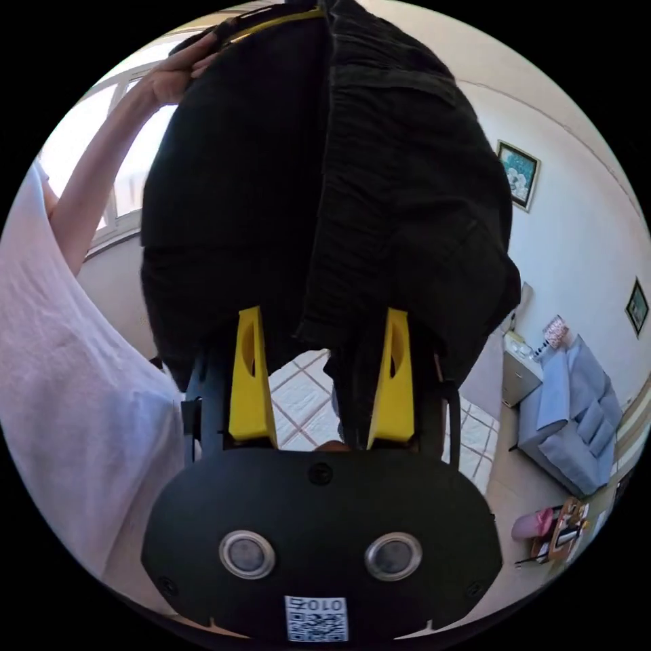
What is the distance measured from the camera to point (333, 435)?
2.260 ft
